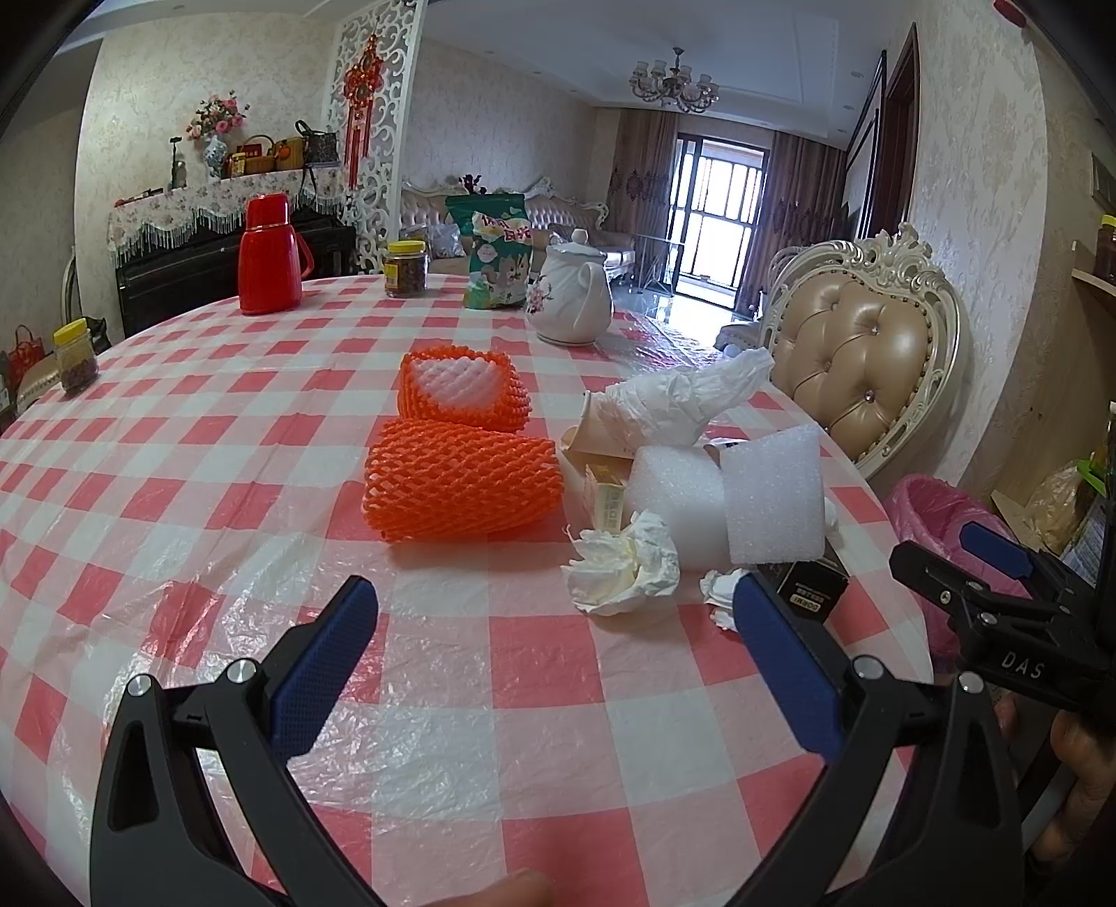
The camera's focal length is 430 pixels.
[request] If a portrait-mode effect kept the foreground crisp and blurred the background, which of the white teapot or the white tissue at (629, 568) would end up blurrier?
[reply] The white teapot.
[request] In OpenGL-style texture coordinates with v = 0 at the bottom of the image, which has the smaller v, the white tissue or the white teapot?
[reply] The white tissue.
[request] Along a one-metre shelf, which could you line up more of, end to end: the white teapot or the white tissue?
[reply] The white tissue.
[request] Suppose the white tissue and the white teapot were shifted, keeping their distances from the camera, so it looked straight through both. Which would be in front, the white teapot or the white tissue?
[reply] The white tissue.
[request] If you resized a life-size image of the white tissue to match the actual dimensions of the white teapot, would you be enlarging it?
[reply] Yes.
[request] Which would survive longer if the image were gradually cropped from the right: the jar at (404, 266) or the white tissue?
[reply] The jar.
